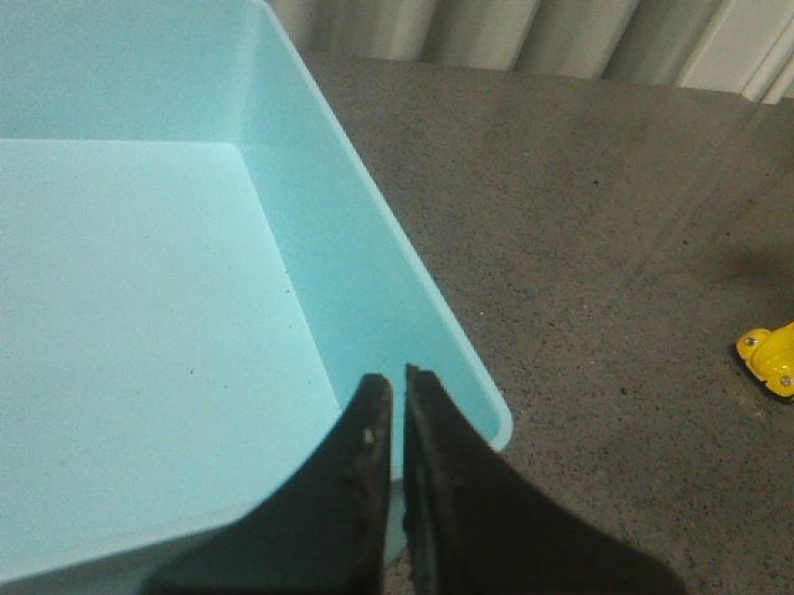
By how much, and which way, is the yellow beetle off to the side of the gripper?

right: 23.7 cm

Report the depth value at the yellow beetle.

39.3 cm

